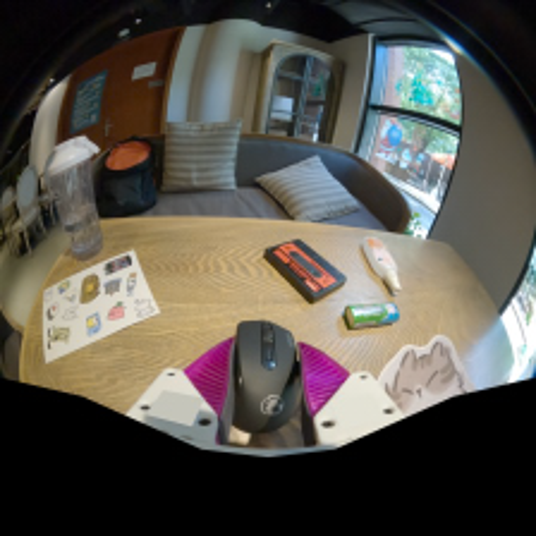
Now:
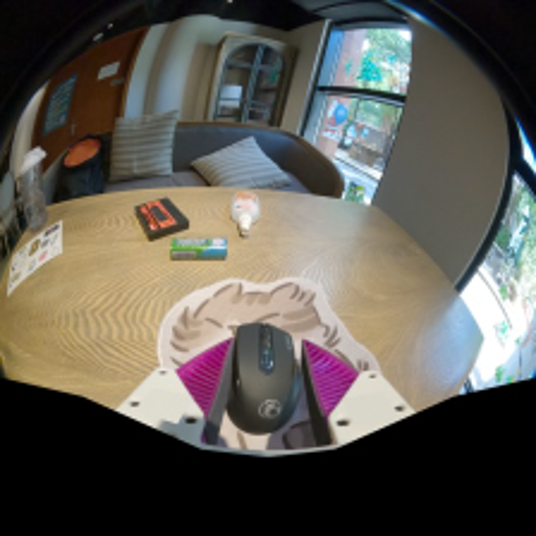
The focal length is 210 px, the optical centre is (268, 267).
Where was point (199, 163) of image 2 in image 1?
[267, 181]
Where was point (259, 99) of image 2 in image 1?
[309, 113]
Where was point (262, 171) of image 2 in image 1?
[334, 195]
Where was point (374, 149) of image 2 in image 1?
[430, 176]
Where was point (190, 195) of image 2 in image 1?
[314, 234]
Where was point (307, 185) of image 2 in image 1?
[373, 212]
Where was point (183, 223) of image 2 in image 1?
[342, 281]
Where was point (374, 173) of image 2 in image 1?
[431, 202]
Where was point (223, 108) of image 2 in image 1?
[275, 121]
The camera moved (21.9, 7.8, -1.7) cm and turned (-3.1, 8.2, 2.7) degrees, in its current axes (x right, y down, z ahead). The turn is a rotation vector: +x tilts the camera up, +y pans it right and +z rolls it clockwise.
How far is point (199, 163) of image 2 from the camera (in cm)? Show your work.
In image 1: (267, 181)
Lens distortion: too large to triangulate
Depth ≈ 110.7 cm
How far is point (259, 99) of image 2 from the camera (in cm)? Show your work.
In image 1: (309, 113)
Lens distortion: too large to triangulate
Depth ≈ 185.4 cm
